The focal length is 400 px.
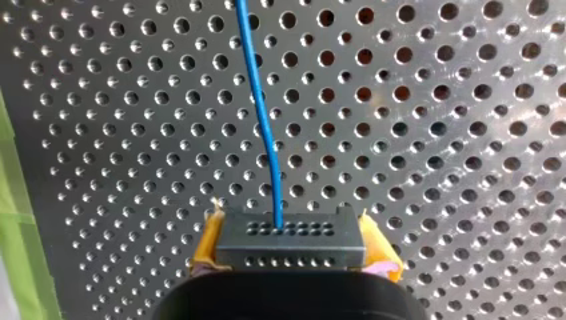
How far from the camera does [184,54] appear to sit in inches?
9.10

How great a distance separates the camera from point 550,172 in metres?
0.220

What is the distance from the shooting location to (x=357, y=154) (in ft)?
0.774

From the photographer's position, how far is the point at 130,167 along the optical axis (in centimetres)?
26.8

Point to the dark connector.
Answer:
(290, 240)

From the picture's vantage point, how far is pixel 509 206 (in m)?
0.232

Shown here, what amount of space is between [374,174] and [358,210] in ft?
0.087

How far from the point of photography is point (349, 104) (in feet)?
0.740

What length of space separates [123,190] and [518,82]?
0.248m

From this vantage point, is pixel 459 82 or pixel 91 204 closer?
pixel 459 82

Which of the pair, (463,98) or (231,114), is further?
(231,114)

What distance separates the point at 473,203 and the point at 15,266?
345 millimetres

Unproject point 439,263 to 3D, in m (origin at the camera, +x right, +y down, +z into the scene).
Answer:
(0.098, 0.058, 0.255)

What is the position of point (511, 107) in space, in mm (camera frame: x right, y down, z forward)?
(119, -33, 211)

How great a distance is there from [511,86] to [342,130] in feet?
0.292

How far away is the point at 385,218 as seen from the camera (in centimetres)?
24.9

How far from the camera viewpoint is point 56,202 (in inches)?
11.48

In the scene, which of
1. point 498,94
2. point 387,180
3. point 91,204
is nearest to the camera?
point 498,94
